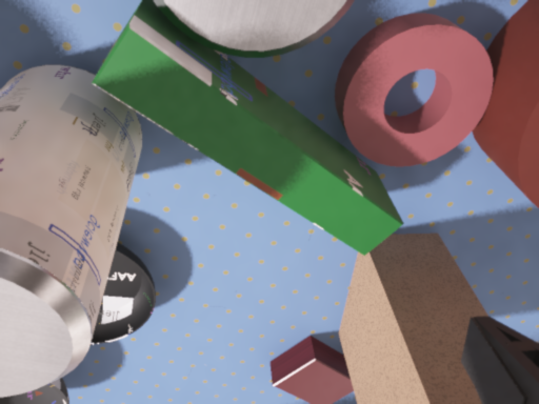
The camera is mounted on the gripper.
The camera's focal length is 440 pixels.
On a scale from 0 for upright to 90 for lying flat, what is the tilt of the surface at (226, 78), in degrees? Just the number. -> 0
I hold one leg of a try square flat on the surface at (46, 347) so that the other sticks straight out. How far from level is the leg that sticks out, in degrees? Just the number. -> 90
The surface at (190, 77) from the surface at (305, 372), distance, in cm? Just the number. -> 24
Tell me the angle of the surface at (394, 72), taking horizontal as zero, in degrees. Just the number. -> 0
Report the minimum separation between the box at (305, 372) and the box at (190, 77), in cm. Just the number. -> 13
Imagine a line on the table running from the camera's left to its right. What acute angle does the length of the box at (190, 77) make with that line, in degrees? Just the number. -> 40
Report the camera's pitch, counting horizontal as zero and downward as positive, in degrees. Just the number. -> 53
